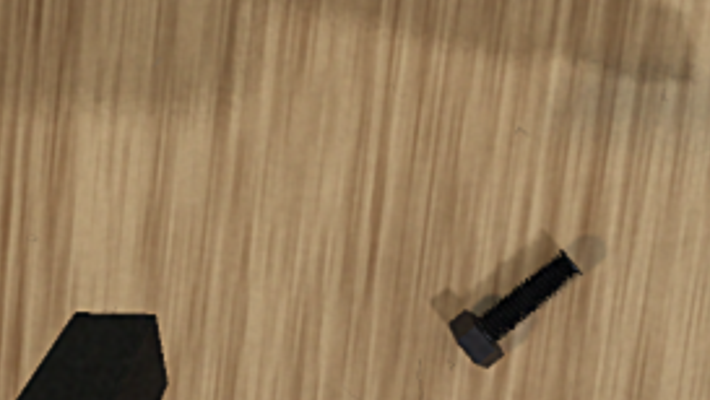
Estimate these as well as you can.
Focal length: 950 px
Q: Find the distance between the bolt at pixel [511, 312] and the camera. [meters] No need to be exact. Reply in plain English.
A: Seen from the camera, the bolt at pixel [511, 312] lies at a depth of 0.16 m.
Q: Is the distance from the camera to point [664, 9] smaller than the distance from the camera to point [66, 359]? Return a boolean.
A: False
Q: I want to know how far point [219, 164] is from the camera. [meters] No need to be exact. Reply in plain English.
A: Along the camera's viewing axis, point [219, 164] is 0.17 m out.
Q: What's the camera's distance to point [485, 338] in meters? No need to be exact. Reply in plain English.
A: The z-distance from the camera to point [485, 338] is 0.16 m.
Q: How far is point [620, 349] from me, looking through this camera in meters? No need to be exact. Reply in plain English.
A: The picture puts point [620, 349] at a depth of 0.17 m.
